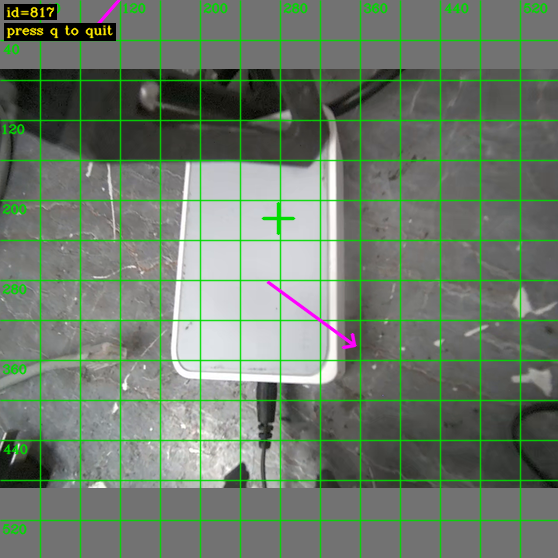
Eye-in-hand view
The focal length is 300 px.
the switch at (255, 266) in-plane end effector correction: Left 0.009m, up 0.050m
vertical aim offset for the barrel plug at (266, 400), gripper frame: Up 0.006m
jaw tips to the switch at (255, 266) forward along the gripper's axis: 0.050m
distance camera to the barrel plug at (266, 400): 0.117m
